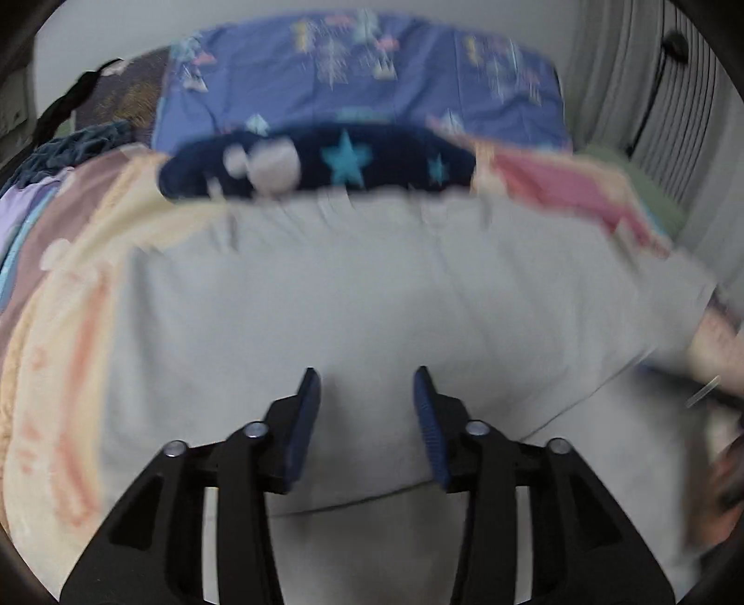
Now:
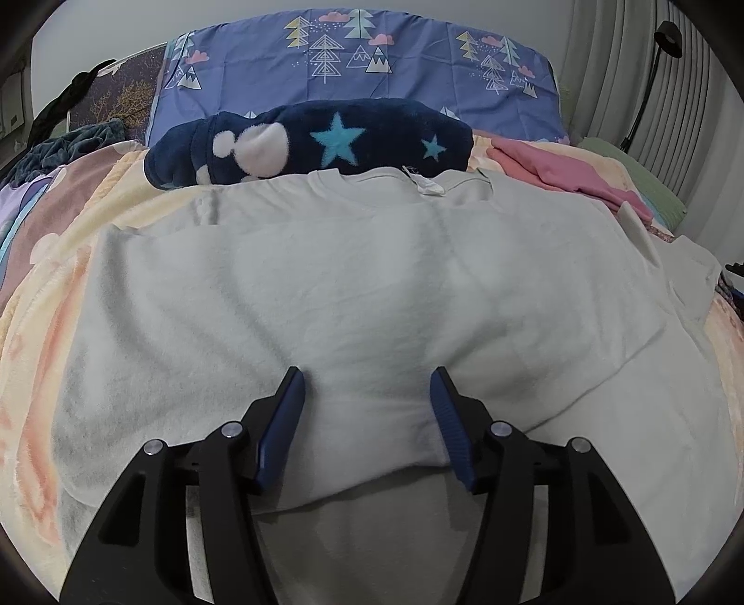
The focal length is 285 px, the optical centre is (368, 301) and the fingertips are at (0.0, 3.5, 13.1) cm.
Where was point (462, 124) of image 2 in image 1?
[466, 143]
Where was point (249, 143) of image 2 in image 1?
[262, 165]
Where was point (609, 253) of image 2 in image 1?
[598, 277]
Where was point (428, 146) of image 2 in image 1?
[433, 166]
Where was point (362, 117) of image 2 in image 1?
[370, 140]
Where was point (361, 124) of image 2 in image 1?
[369, 147]
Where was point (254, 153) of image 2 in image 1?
[266, 173]
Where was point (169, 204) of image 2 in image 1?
[187, 223]
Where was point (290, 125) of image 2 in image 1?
[301, 146]
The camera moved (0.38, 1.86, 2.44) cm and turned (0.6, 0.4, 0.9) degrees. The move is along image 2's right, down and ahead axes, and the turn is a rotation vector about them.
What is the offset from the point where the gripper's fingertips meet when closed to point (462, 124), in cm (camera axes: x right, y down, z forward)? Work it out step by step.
Match in image 1: (466, 143)
Lens distortion: too large to triangulate
Estimated depth ~ 24.6 cm
Right of the camera ~ 10.0 cm
Down from the camera ~ -18.8 cm
From the fingertips = (right, down, depth) - fingertips = (10.0, -18.8, 24.6) - (0.0, 3.5, 13.1) = (10.0, -22.3, 11.5) cm
If I closed now, would that point be between the fingertips? no
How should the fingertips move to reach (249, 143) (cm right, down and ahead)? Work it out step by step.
Match in image 1: (262, 165)
Lens distortion: too large to triangulate
Estimated depth ~ 24.4 cm
Right of the camera ~ -12.3 cm
Down from the camera ~ -16.5 cm
From the fingertips = (right, down, depth) - fingertips = (-12.3, -16.5, 24.4) - (0.0, 3.5, 13.1) = (-12.3, -20.0, 11.3) cm
If I closed now, would that point be between the fingertips? no
